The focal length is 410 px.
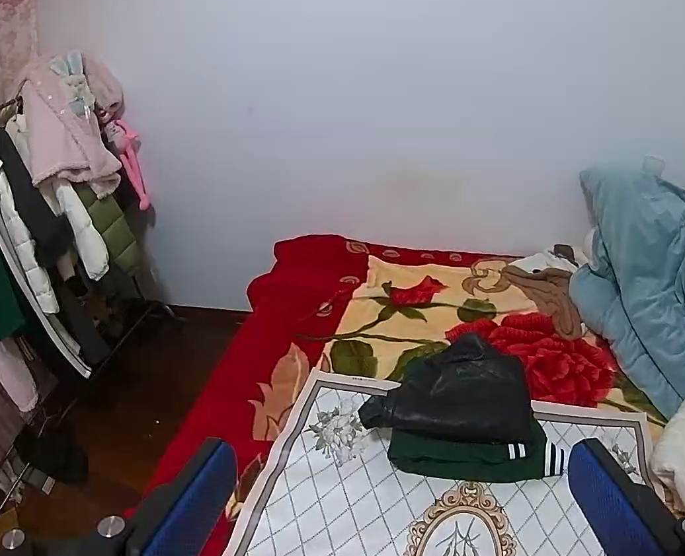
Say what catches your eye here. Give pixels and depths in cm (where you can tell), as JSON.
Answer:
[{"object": "plain white wall", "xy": [397, 71], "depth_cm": 111.6}, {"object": "black jacket", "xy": [459, 394], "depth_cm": 73.1}, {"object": "green garment", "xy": [466, 455], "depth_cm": 66.5}, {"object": "dark wooden floor", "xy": [146, 376], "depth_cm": 164.5}, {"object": "bed", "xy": [238, 401], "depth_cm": 90.1}, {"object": "clothes rack", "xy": [0, 242]}]

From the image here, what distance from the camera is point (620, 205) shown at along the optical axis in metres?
0.90

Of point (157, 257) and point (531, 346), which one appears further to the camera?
point (157, 257)

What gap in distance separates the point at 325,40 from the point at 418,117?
0.39m

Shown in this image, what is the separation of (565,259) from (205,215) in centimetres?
139.5

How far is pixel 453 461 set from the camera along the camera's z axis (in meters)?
0.67

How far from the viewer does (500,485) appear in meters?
0.65

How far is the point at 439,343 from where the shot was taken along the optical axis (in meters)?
1.02

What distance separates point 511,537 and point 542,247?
3.242 ft

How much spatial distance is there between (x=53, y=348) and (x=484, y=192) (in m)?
1.61

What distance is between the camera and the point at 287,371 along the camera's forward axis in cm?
98.0

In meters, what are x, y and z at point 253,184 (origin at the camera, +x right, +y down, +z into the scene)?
(-0.343, -0.359, 1.497)

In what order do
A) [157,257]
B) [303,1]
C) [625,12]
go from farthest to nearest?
1. [157,257]
2. [303,1]
3. [625,12]

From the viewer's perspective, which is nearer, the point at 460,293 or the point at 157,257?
the point at 460,293

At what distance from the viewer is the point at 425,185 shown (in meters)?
1.29

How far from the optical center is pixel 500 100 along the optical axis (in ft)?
3.47

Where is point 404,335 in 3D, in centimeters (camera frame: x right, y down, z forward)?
(16.6, 15.2, 106.3)

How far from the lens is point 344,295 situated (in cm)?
123.4
